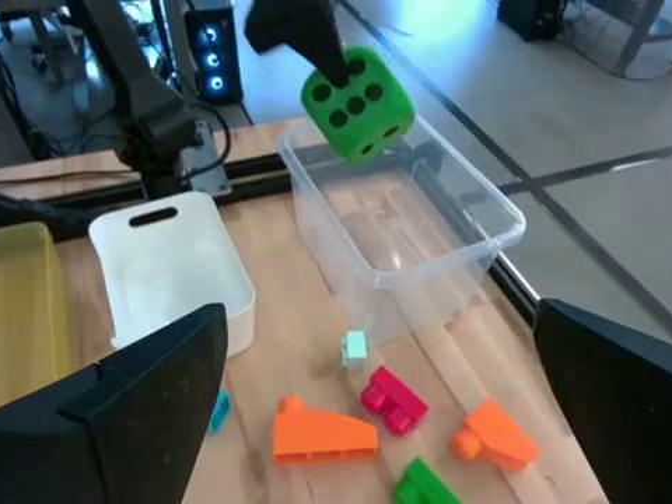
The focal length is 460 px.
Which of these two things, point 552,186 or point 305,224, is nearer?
point 305,224

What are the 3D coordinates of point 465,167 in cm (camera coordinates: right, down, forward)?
(14.5, -9.5, 50.7)

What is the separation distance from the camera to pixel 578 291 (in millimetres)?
1695

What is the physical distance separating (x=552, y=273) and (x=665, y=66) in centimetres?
236.0

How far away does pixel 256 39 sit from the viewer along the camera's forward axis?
30.7cm

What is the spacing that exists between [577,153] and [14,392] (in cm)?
250.0

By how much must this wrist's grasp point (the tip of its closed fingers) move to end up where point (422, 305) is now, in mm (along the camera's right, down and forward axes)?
(77, 39, 370)

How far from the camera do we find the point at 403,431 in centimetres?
43.4

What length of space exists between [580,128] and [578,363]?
2.81 meters

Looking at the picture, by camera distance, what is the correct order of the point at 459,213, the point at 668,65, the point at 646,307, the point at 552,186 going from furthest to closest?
the point at 668,65
the point at 552,186
the point at 646,307
the point at 459,213

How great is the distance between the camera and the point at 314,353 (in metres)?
0.51

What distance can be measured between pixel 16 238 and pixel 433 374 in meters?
0.51

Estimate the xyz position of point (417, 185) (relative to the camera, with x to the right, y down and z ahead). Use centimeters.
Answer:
(12.4, -10.1, 68.9)

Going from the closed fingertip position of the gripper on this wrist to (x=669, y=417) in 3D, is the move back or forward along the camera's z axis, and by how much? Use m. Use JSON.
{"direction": "back", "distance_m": 0.042}

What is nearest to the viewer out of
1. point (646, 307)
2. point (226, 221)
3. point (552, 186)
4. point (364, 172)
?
point (226, 221)

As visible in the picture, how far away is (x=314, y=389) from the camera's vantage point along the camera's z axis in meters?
0.48

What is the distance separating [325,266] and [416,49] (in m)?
2.90

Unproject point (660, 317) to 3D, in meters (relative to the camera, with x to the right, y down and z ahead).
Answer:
(1.194, 0.240, 1.633)

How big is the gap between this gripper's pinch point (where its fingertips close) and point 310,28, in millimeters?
256

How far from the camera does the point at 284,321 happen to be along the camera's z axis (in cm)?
53.3

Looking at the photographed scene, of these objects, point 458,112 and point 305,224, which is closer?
point 305,224

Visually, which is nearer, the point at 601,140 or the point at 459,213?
the point at 459,213

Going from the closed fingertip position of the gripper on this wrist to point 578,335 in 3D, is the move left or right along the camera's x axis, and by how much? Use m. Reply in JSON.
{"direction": "right", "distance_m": 0.034}

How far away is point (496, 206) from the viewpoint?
0.47 meters

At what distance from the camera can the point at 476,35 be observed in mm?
3252

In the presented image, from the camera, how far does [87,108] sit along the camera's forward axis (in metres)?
2.17

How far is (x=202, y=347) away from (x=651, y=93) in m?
3.50
